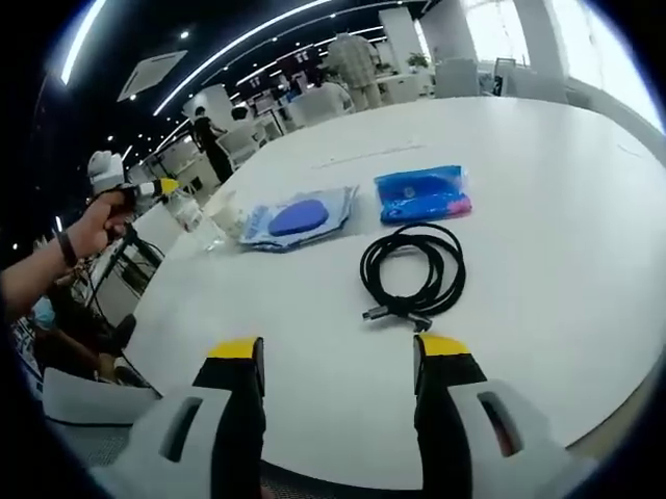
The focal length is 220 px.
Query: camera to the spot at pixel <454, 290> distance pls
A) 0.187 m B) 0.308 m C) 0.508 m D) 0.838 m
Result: A)
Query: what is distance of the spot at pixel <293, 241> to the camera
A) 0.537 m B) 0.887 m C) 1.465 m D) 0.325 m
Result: D)
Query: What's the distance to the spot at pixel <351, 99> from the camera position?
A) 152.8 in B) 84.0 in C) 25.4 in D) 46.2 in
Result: B)
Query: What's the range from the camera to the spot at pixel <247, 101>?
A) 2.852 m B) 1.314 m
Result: A)
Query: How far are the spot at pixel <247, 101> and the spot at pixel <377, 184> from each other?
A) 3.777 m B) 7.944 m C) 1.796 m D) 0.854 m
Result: A)
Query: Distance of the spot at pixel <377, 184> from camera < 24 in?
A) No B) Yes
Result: B)
